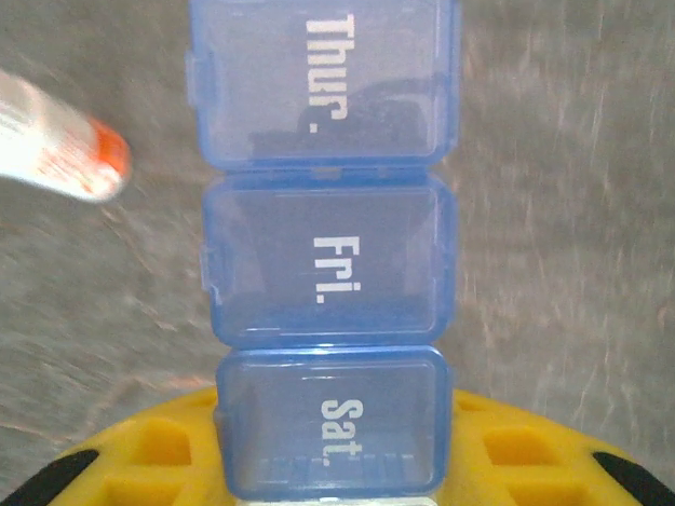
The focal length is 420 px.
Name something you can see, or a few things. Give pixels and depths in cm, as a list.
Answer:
- pill organiser (328,241): 6.6 cm
- bottle (58,144): 19.4 cm

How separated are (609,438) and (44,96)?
29.5 centimetres

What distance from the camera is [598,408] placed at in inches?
7.28

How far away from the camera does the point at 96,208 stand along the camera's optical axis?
0.796 ft

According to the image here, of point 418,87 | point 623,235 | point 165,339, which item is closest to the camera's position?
point 418,87

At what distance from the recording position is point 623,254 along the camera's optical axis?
190 mm

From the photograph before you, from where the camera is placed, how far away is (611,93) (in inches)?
7.82

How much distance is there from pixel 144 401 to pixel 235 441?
0.18 m

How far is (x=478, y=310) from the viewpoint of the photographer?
199mm

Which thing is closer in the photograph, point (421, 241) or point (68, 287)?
point (421, 241)

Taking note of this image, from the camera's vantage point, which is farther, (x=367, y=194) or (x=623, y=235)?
(x=623, y=235)

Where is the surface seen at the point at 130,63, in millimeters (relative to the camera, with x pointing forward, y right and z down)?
(250, -124, -113)

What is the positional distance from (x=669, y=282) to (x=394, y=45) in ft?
0.63

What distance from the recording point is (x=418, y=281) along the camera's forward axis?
2.63 inches

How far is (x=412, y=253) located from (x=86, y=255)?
23.3 cm

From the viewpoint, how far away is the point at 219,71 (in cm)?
6.3

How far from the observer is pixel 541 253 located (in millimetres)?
197

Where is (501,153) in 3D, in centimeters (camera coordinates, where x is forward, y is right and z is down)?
(20.5, 8.1, -4.9)
